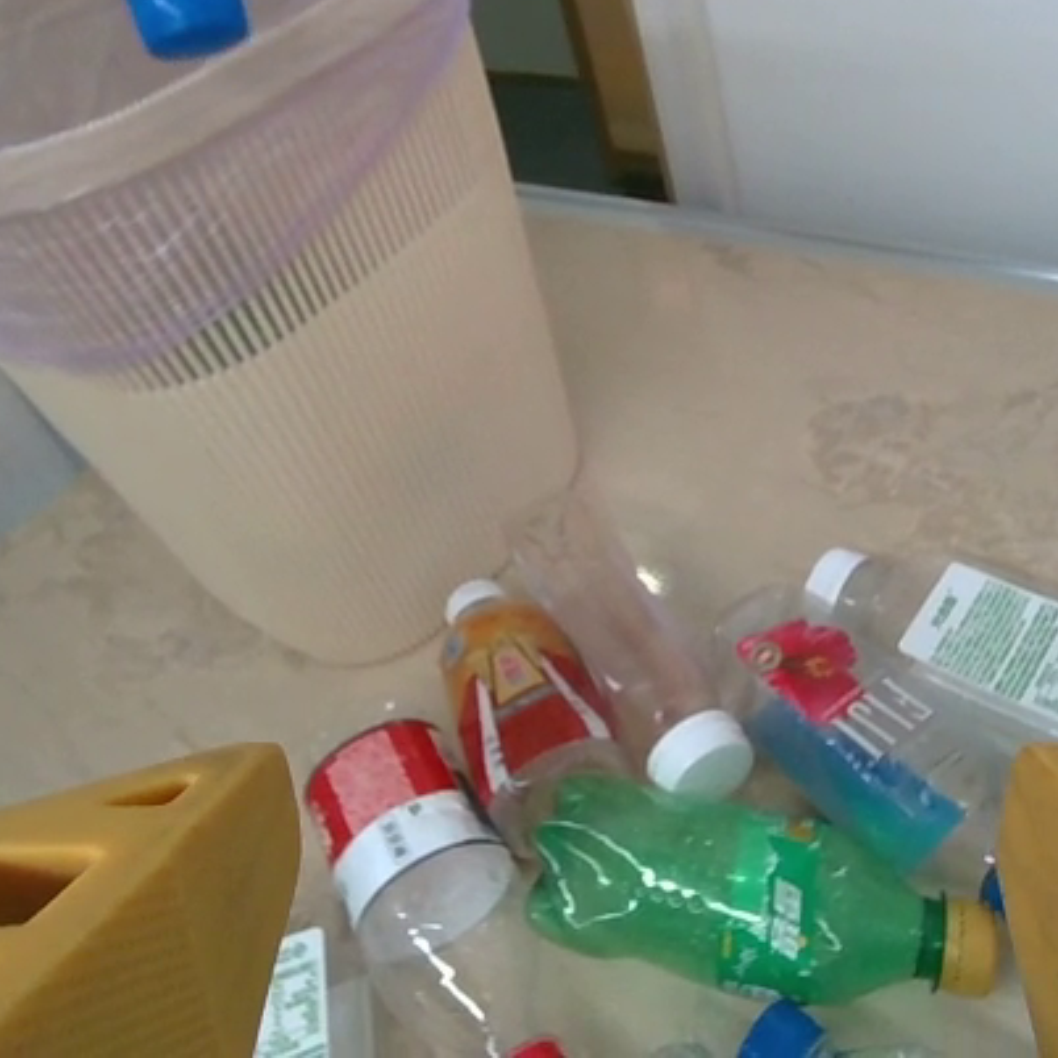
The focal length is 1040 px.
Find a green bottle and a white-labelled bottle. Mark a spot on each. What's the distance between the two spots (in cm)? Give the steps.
Green bottle: at (738, 898), depth: about 34.6 cm
White-labelled bottle: at (427, 880), depth: about 37.2 cm
Offset in the image plane: about 11.0 cm
Depth offset = 37.2 - 34.6 = 2.6 cm
Straight-line distance = sqrt(offset in the image plane^2 + depth offset^2) = sqrt(11.0^2 + 2.6^2) = 11.3 cm
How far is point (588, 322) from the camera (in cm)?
70.9
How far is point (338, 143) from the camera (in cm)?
37.9
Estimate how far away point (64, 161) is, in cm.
32.0
